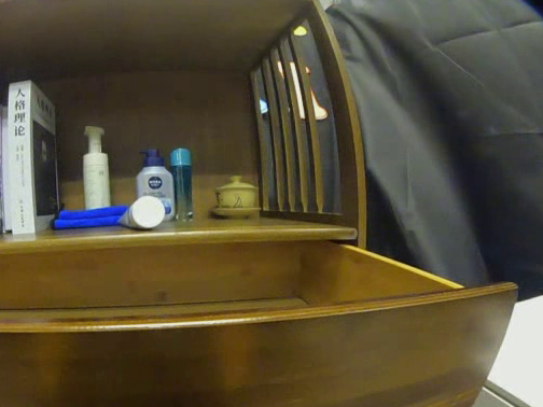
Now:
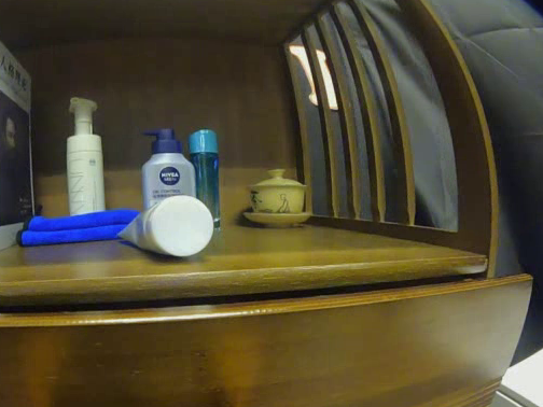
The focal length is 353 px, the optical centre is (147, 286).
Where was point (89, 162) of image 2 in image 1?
[99, 173]
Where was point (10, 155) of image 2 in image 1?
[44, 167]
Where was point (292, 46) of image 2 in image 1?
[254, 75]
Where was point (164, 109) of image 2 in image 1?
[155, 129]
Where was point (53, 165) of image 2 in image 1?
[73, 174]
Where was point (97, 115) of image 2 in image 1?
[104, 138]
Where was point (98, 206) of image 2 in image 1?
[105, 203]
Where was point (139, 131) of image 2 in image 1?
[135, 150]
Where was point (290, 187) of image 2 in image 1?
[244, 189]
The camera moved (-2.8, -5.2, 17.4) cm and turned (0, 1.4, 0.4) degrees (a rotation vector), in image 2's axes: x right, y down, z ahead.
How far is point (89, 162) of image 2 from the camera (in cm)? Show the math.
Match in image 1: (99, 173)
Lens distortion: too large to triangulate
Depth: about 38.6 cm
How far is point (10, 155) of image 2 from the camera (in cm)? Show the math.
Match in image 1: (44, 167)
Lens distortion: too large to triangulate
Depth: about 34.4 cm
